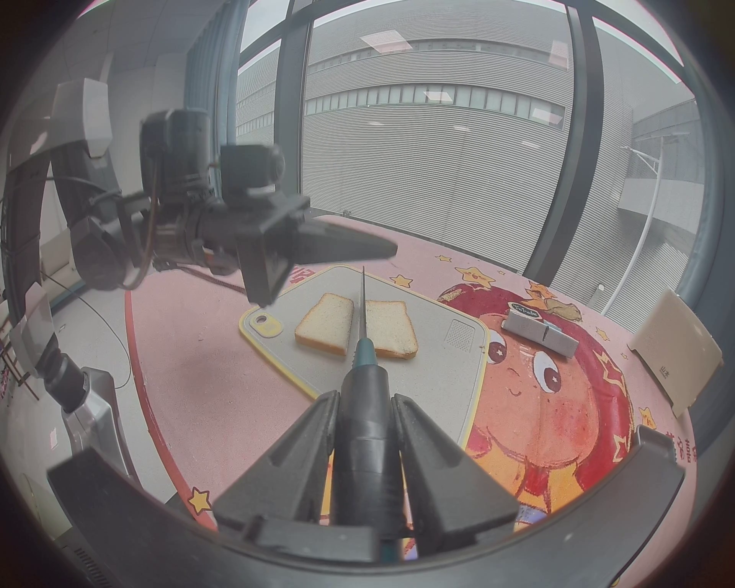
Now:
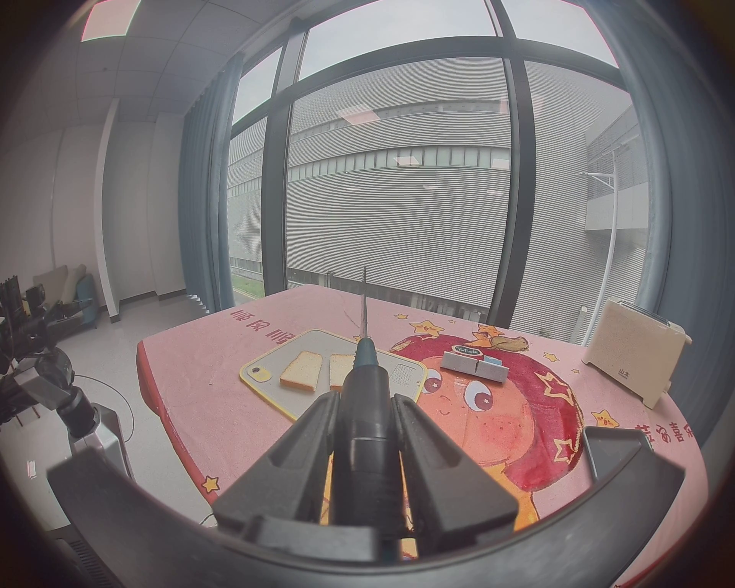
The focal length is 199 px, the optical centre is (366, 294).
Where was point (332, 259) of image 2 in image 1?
[353, 196]
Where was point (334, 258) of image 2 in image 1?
[356, 195]
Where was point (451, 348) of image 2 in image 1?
[508, 305]
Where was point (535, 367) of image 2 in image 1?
[591, 343]
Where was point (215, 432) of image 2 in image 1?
[201, 414]
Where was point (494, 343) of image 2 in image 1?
[549, 307]
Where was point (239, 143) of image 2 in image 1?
[249, 77]
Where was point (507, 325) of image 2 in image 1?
[544, 289]
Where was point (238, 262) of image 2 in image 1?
hidden
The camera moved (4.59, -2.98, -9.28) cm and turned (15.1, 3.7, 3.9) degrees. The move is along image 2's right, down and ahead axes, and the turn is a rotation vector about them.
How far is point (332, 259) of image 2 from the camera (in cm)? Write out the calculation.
Match in image 1: (353, 196)
Lens distortion: small
Corrected for the turn = (353, 196) rotated by (-15.1, -3.7, -3.9) degrees = (337, 256)
Shift in x = 337 − 332 = 5 px, too small to triangulate
Estimated depth ≈ 125.0 cm
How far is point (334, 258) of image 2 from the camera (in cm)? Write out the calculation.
Match in image 1: (356, 195)
Lens distortion: small
Corrected for the turn = (356, 195) rotated by (-15.1, -3.7, -3.9) degrees = (340, 255)
Shift in x = 340 − 334 = 6 px, too small to triangulate
Estimated depth ≈ 124.2 cm
